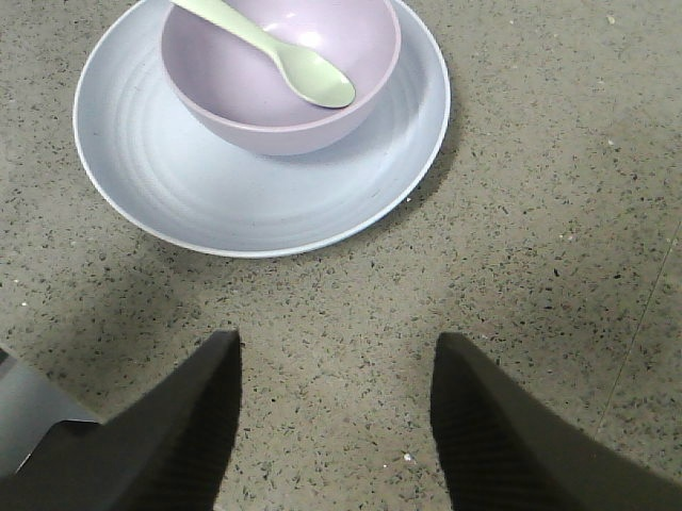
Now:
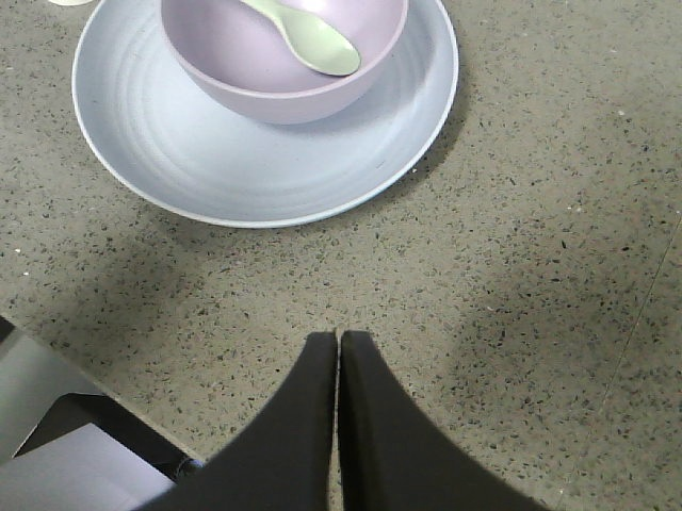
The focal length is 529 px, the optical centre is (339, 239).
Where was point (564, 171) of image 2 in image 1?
[555, 200]
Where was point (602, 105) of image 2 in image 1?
[592, 135]
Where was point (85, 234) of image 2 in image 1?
[83, 264]
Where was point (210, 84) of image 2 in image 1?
[208, 118]
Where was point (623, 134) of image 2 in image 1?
[613, 163]
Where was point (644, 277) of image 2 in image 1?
[635, 304]
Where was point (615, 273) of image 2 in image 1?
[607, 300]
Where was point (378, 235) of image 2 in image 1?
[374, 264]
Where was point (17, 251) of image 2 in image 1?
[16, 282]
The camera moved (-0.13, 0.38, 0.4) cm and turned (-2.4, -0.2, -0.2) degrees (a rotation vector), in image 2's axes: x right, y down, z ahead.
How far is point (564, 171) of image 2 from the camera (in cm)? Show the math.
Same point in image 1: (555, 200)
Lens distortion: small
Without the rotation = (555, 200) rotated by (2.4, 0.2, 0.2) degrees = (558, 178)
Parallax in y = 178 - 171 = 7 px, too small to triangulate
Depth: about 30.5 cm
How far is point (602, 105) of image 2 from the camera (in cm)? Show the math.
Same point in image 1: (592, 135)
Lens distortion: small
Without the rotation = (592, 135) rotated by (2.4, 0.2, 0.2) degrees = (597, 112)
Parallax in y = 112 - 105 = 7 px, too small to triangulate
Depth: about 32.3 cm
